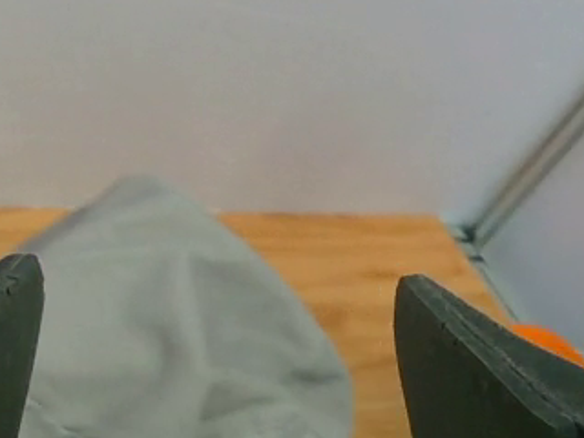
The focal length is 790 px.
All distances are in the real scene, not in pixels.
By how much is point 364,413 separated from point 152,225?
48.8cm

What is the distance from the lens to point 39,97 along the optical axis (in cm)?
60.7

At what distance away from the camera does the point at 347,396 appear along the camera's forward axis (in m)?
0.329

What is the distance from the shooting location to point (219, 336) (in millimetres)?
263

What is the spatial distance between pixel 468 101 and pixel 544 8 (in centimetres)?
12.0

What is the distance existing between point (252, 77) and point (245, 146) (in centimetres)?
8.6

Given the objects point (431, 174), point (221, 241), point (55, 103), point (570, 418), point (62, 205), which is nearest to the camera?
point (570, 418)

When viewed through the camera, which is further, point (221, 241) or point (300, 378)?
point (300, 378)

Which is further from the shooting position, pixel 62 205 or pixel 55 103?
pixel 62 205

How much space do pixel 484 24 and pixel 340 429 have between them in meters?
0.548

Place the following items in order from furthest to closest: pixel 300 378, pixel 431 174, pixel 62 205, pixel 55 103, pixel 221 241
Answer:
1. pixel 431 174
2. pixel 62 205
3. pixel 55 103
4. pixel 300 378
5. pixel 221 241

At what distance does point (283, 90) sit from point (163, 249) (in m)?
0.477

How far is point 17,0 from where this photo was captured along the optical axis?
0.536 m

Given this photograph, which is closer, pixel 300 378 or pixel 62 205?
pixel 300 378

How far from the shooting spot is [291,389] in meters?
0.293

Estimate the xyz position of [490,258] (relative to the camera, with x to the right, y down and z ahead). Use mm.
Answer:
(252, 49, 1045)

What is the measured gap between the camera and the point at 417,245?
0.940 metres

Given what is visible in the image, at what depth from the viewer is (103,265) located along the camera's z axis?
0.832 ft

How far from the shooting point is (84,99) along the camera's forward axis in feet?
2.063

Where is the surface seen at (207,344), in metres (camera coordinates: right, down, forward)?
(-0.028, 0.039, 0.251)

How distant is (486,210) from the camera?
1035 mm

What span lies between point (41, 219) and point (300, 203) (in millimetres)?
289

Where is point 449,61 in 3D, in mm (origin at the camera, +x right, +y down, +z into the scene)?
(153, -156, 789)
